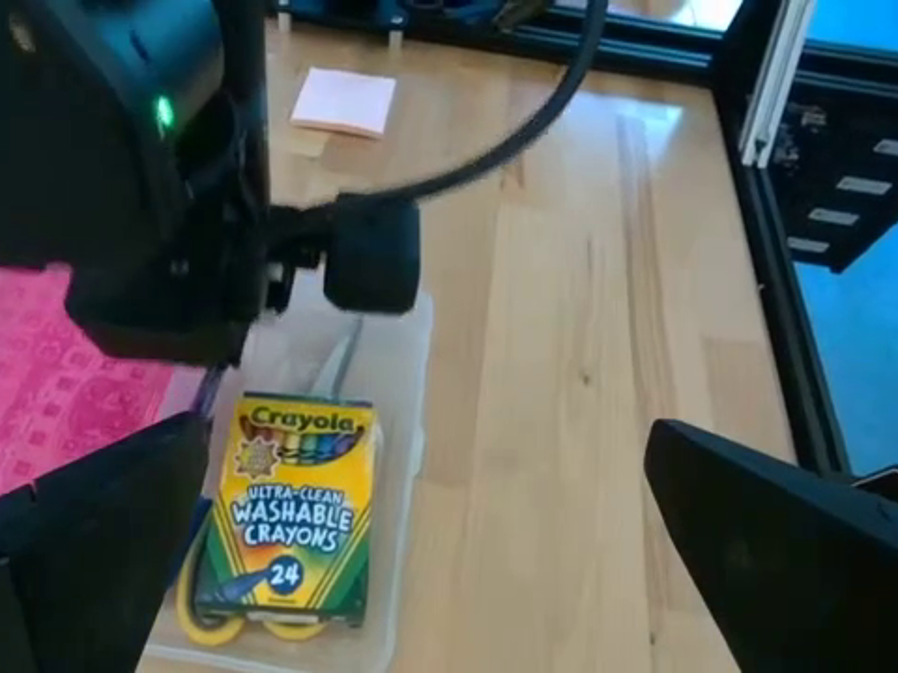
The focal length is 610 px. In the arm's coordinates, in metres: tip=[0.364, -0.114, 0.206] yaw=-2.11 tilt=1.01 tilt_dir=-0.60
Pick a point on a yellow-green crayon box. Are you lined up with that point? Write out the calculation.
Yellow-green crayon box: at (283, 563)
Spot straight below the gripper: (352, 666)
Error right in the image ≈ -0.033 m
Error up in the image ≈ 0.032 m
Image right, in the arm's axes = (cos(yaw), sin(yaw)) = (cos(-2.11), sin(-2.11)) = (-0.513, -0.858)
Image up, in the arm's axes = (-sin(yaw), cos(yaw)) = (0.858, -0.513)
Move = error right × image right + error up × image up = -0.033 × (-0.513, -0.858) + 0.032 × (0.858, -0.513) = (0.044, 0.012) m
Target = tip + move = (0.364, -0.114) + (0.044, 0.012) = (0.408, -0.102) m
Distance to move = √(0.044² + 0.012²) = 0.046 m
Lined up (within 0.02 m)? 0.046 ≥ 0.02, so no
